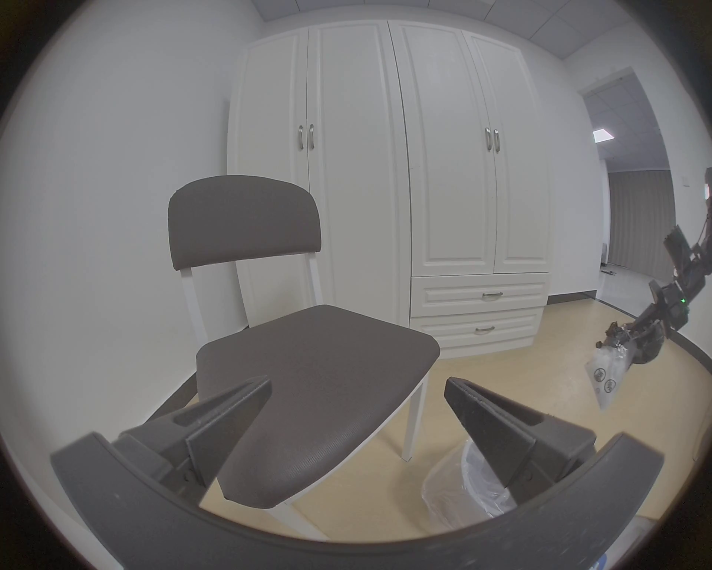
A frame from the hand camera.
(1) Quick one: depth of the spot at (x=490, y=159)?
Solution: 24.6 inches.
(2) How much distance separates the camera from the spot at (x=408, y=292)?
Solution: 31.9 inches.
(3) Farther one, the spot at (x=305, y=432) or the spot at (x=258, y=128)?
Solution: The spot at (x=258, y=128).
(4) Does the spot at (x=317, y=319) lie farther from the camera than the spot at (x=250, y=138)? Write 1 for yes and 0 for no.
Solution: 0
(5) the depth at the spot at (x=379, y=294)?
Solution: 32.3 inches.
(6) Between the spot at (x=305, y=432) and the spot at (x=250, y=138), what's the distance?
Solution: 40.2 inches.
